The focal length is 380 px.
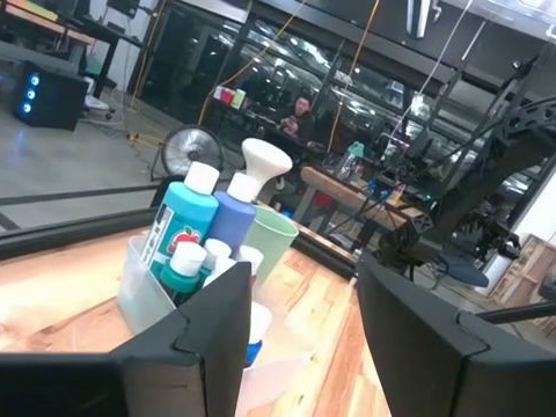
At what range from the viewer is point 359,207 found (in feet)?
6.559

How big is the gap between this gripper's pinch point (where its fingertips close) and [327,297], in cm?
54.1

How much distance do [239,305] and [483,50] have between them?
190.38 inches

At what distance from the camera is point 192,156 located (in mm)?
3391

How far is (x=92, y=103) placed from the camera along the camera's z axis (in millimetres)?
4055

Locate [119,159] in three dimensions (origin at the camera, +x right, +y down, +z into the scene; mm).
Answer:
(-1475, -458, 3486)

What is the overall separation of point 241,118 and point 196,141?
142.2cm

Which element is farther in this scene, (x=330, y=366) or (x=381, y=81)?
(x=381, y=81)

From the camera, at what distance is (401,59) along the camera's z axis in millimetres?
4395

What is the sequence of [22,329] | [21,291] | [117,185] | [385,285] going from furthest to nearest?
[117,185]
[21,291]
[22,329]
[385,285]

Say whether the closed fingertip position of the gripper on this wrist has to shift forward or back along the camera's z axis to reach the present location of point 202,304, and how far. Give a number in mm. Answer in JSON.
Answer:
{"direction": "back", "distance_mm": 35}

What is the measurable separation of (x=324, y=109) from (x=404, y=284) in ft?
15.352

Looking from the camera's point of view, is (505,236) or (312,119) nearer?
(505,236)

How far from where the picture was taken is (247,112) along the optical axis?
4.631 metres

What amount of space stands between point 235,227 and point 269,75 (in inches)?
178.79

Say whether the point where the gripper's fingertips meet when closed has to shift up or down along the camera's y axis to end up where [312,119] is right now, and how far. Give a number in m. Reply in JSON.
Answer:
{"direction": "up", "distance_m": 1.102}

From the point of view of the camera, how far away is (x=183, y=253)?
1.070 ft

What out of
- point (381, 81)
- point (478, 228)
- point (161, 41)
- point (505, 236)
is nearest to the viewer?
point (505, 236)

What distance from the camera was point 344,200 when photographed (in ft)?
6.665

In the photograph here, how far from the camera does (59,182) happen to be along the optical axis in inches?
98.54

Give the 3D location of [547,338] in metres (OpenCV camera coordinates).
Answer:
(2.975, 1.440, 4.096)

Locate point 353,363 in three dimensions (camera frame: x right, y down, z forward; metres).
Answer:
(0.098, 0.199, 0.480)

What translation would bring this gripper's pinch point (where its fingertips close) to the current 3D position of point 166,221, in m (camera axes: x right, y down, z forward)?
(-0.111, -0.008, 0.231)

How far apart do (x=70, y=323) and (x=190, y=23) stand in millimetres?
5135

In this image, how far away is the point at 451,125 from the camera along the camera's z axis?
4.360 m

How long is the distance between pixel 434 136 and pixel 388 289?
15.607ft

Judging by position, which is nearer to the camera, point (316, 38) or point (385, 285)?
point (385, 285)
